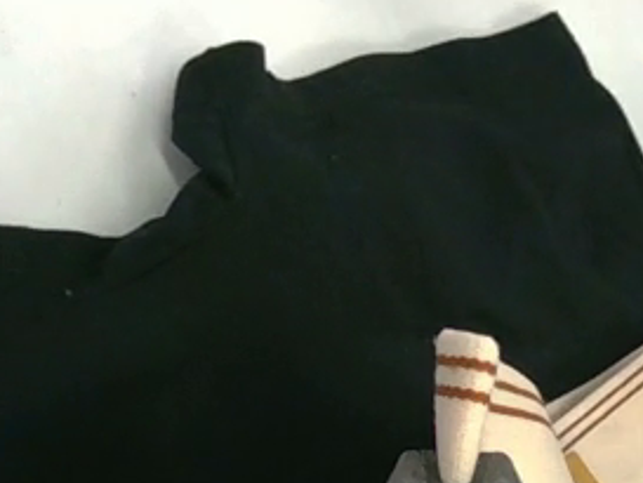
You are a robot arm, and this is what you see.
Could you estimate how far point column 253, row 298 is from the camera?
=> 27.4 cm
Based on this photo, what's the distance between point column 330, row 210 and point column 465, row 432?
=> 16.9 cm
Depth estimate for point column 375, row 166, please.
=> 31.1 cm
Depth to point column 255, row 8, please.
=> 31.8 cm
